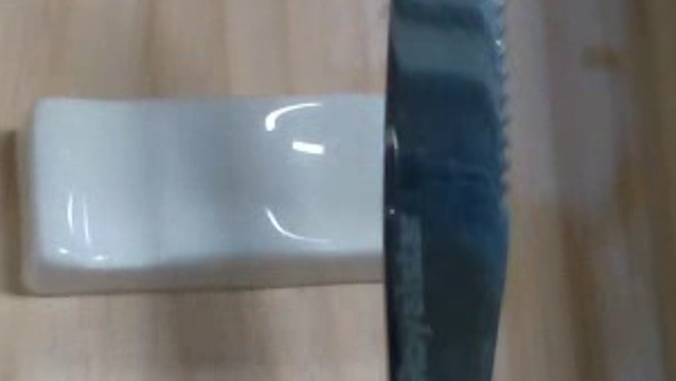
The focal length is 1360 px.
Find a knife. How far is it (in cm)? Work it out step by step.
Pixel: (445, 215)
Opposite edges: (386, 135), (503, 135)
Apparent size = 503 - 386 = 117 px
Real size ~ 1.4 cm
Distance from the camera = focal length * real size / apparent size = 1360 * 1.4 / 117 = 16.3 cm
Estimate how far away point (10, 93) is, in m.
0.261
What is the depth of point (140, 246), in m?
0.240
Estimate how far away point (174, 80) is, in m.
0.266
